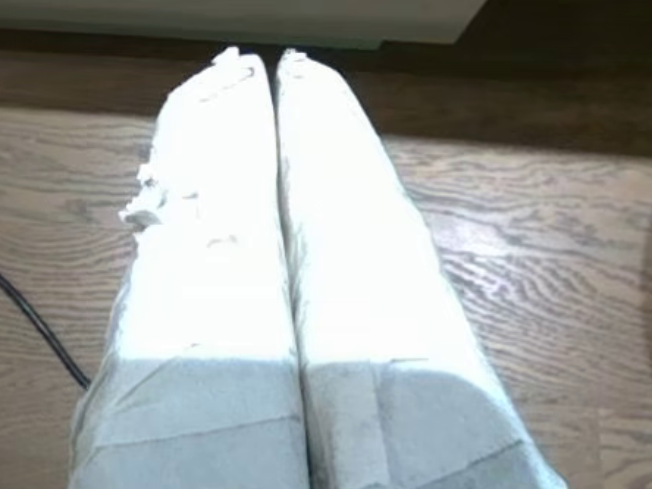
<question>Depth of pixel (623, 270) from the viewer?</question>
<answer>Around 91.3 centimetres</answer>
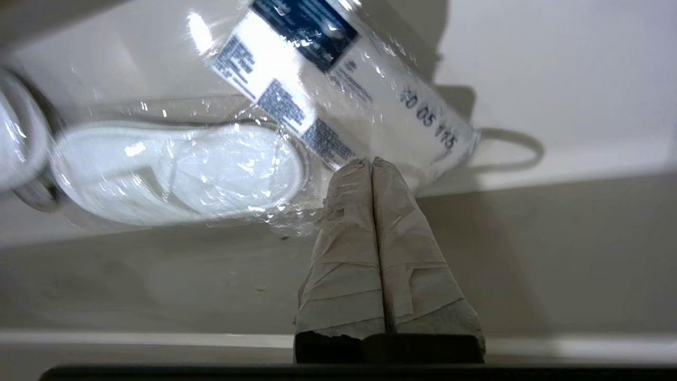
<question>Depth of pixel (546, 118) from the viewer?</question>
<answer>Around 22.8 centimetres</answer>
